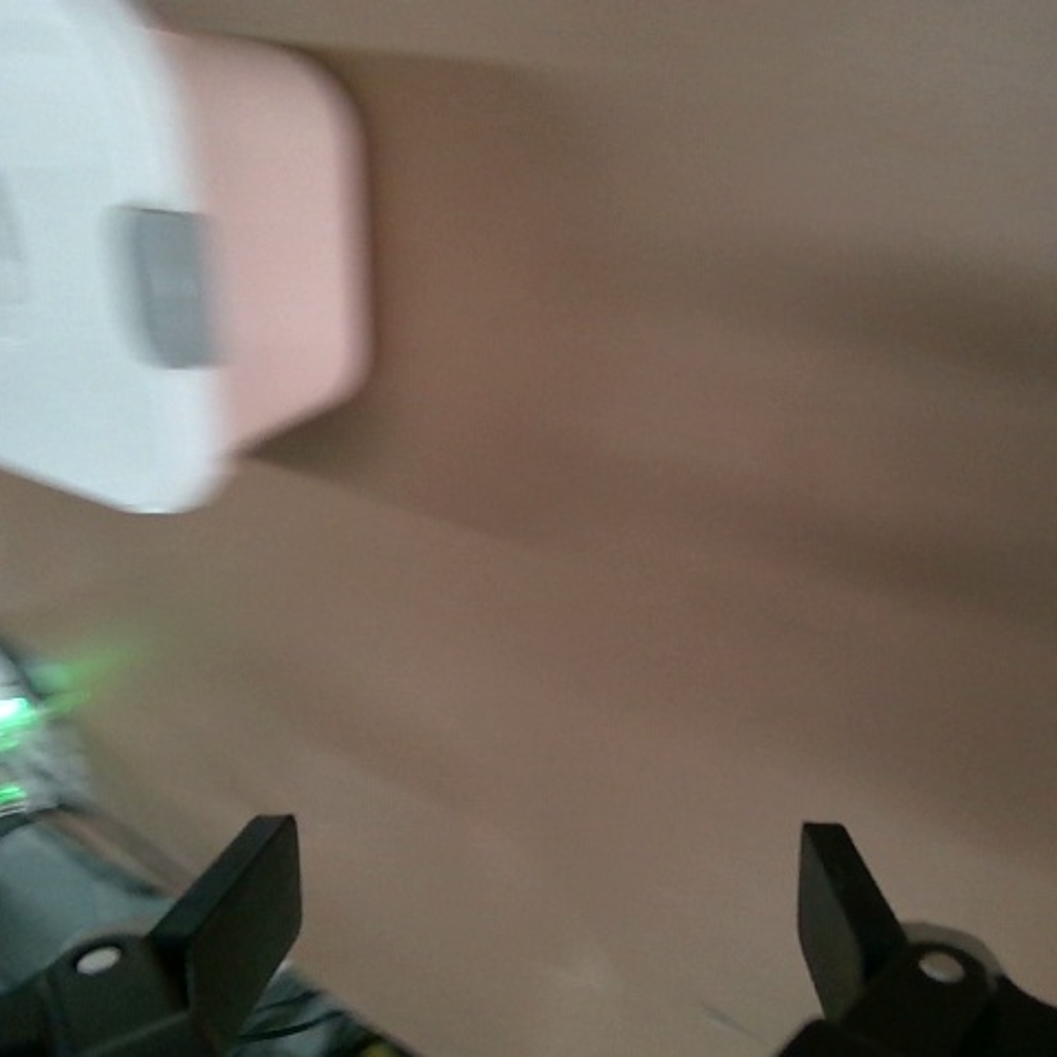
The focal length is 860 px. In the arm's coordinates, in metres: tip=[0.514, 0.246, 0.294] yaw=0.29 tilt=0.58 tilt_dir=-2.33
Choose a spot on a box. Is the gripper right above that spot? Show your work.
Box: pixel (100, 265)
Where the gripper would land: (890, 445)
Gap right in the image: about -0.300 m
Gap up in the image: about 0.089 m
Image right, in the arm's axes = (cos(yaw), sin(yaw)) = (cos(0.29), sin(0.29)) = (0.958, 0.286)
Image up, in the arm's axes = (-sin(yaw), cos(yaw)) = (-0.286, 0.958)
Move = gap right * image right + gap up * image up = -0.300 * (0.958, 0.286) + 0.089 * (-0.286, 0.958) = (-0.313, -0.001) m
New position = tip + move = (0.514, 0.246) + (-0.313, -0.001) = (0.201, 0.245) m
Length of the move = sqrt((-0.313)^2 + (-0.001)^2) = 0.313 m
Lined up (within 0.02 m)? 0.313 >= 0.02, so no
